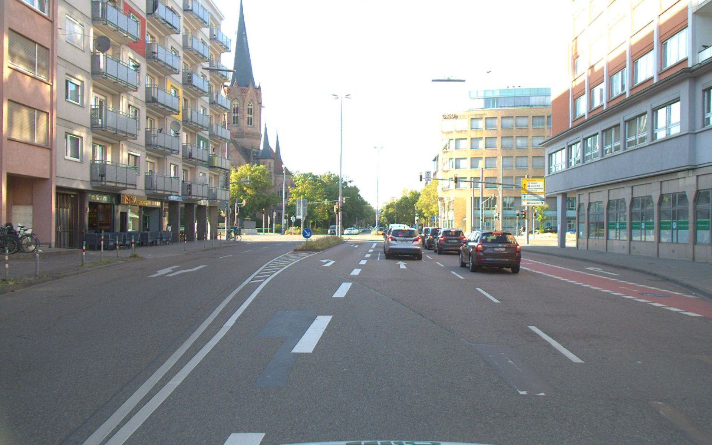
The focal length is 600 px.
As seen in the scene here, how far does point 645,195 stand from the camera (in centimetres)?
3166

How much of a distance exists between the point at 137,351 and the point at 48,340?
1.76 m

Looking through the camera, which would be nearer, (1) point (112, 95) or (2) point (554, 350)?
(2) point (554, 350)

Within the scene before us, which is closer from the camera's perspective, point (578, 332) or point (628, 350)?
point (628, 350)

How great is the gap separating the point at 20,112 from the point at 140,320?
20.7 metres

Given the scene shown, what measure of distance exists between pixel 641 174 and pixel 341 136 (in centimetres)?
3581

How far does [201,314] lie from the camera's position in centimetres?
1032

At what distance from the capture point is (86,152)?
32.0m

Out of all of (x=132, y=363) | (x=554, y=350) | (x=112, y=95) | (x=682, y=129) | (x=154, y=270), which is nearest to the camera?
(x=132, y=363)

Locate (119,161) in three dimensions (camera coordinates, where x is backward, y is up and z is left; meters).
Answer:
(-36.21, 3.32, 14.66)

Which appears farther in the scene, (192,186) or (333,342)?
(192,186)

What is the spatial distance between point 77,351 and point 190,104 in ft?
152

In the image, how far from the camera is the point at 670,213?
30.1 m

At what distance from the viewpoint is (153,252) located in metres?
33.1

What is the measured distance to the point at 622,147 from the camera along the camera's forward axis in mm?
33613

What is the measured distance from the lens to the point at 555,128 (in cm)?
4755

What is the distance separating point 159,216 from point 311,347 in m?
39.1

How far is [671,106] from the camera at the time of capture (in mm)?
29142

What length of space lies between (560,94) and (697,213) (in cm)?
2159

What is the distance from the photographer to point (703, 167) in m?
25.9

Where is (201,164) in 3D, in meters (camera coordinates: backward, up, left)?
(-50.88, 4.41, 13.59)

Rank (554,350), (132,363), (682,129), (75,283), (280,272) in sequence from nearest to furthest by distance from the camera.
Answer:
(132,363) < (554,350) < (75,283) < (280,272) < (682,129)

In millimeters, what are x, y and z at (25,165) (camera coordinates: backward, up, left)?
(-26183, 2201, 14706)
